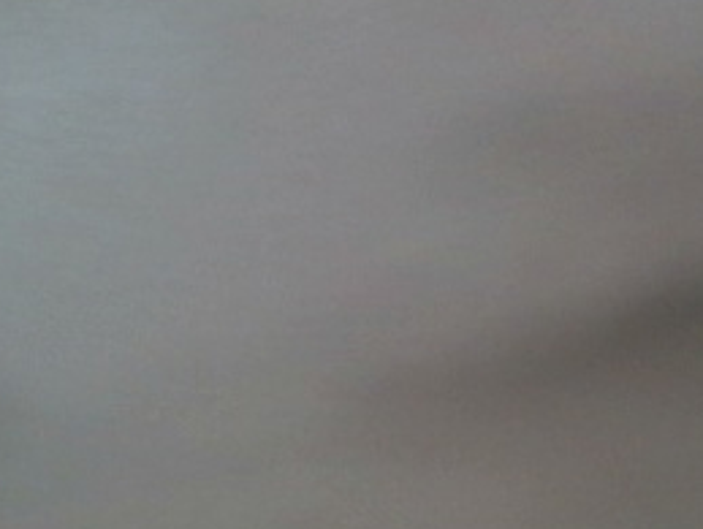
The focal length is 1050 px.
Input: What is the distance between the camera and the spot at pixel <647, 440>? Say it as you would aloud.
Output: Thirty-two centimetres.
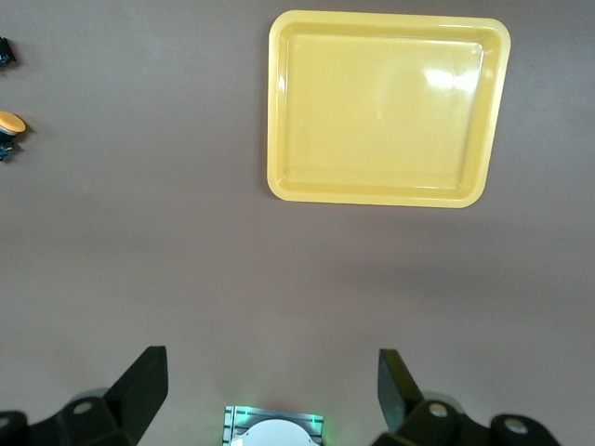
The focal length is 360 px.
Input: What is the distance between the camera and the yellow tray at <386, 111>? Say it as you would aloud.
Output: Fifty-four centimetres.
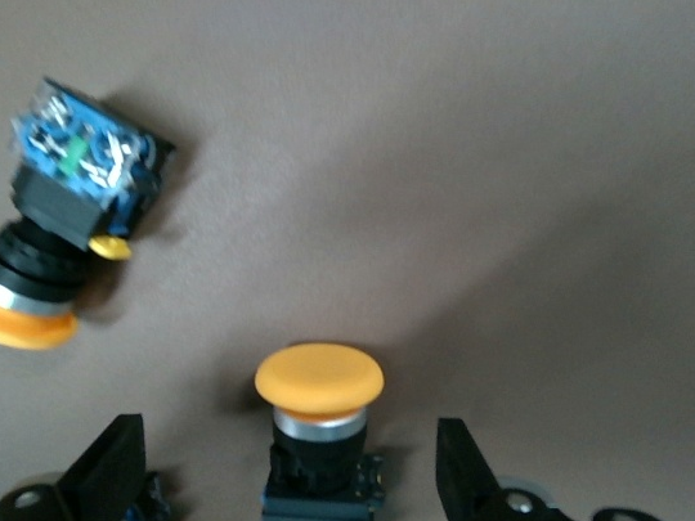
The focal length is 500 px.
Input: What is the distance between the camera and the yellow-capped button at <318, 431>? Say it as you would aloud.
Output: Fourteen centimetres.
